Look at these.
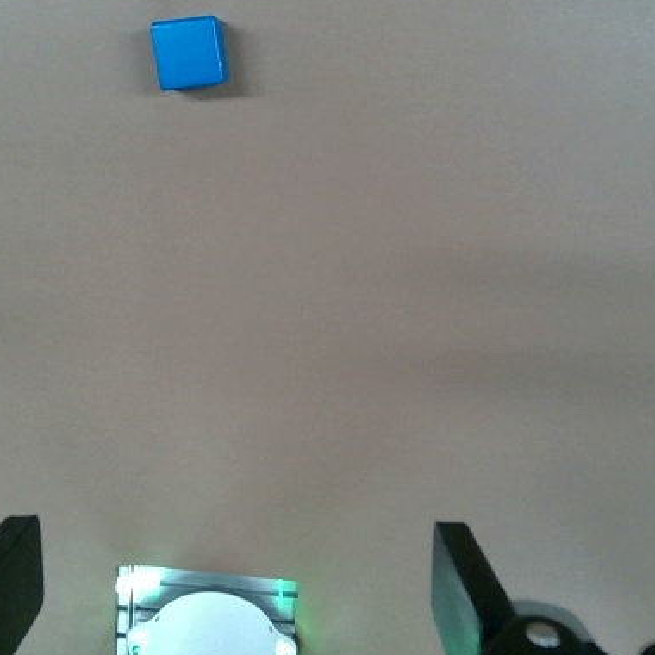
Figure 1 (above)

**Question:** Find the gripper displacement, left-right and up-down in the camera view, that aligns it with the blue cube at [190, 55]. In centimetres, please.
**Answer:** Left: 6.1 centimeters, up: 20.1 centimeters

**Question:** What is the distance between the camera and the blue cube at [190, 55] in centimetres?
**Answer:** 51.0 centimeters

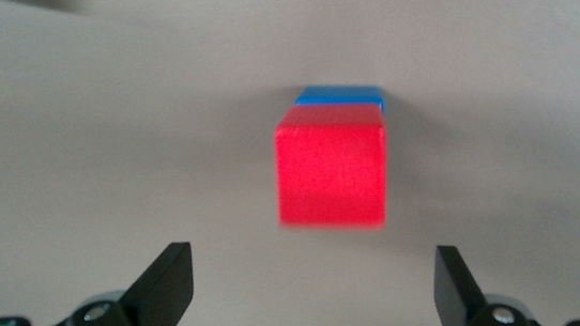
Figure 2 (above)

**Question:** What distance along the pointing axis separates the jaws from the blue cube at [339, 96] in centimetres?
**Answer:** 9.5 centimeters

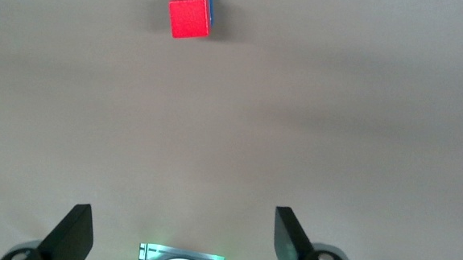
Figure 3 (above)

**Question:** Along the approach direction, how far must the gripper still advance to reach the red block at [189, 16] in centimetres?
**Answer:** 26.0 centimeters

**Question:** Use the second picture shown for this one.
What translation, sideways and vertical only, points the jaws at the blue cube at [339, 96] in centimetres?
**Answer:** Right: 0.8 centimeters, up: 5.4 centimeters

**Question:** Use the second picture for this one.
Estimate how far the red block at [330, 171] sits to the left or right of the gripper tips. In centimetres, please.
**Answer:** Right: 0.4 centimeters

